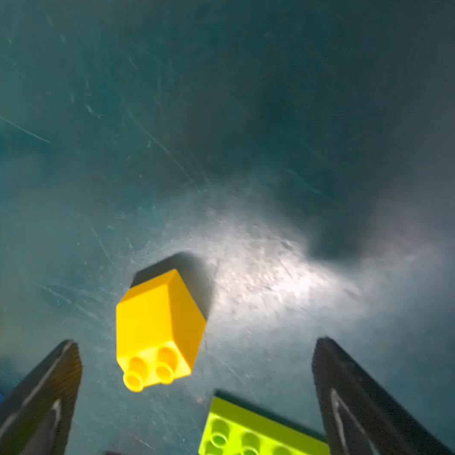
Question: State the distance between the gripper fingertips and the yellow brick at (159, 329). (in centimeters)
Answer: 2.7 centimeters

